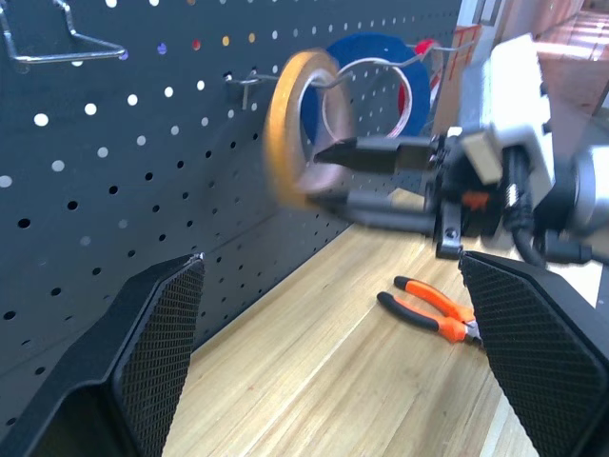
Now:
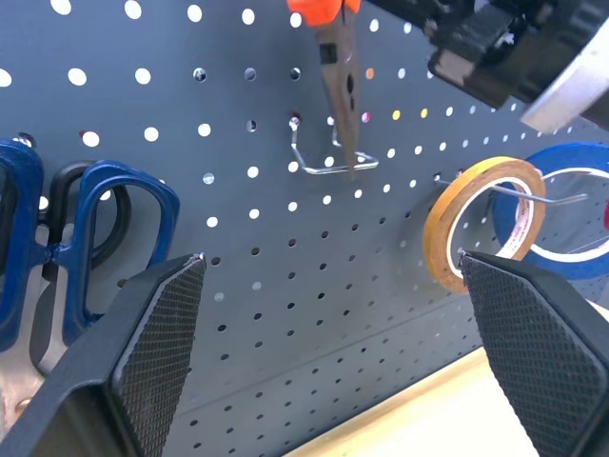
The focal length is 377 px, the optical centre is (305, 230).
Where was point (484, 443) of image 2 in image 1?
[329, 328]
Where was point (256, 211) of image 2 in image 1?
out of view
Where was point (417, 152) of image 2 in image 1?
[197, 49]
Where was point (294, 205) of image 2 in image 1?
[47, 119]
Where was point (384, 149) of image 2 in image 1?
[153, 44]
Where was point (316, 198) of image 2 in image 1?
[77, 109]
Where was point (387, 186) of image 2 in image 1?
[169, 89]
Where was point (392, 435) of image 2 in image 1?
[247, 346]
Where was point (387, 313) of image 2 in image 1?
[214, 231]
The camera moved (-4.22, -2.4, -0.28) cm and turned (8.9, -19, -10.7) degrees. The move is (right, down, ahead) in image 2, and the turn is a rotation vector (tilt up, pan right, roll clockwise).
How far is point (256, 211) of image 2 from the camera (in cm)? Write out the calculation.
Same point in image 1: out of view, so can't triangulate
Estimated depth ≈ 20.2 cm
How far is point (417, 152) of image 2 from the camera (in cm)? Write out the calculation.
Same point in image 1: (197, 49)
Lens distortion: small
Corrected for the turn = (197, 49) rotated by (-8.9, 19, 10.7) degrees = (354, 116)
Shift in x = 354 - 417 = -63 px
Pixels from centre = 354 - 305 = 49 px
Depth = (focal length × move right - pixels from centre × move ahead) / shift = (377 × (-4.22) - 49 × (-0.28)) / (-63) = (-1590.94 - (-13.72)) / (-63) = -1577.22 / (-63) = 25.0 cm
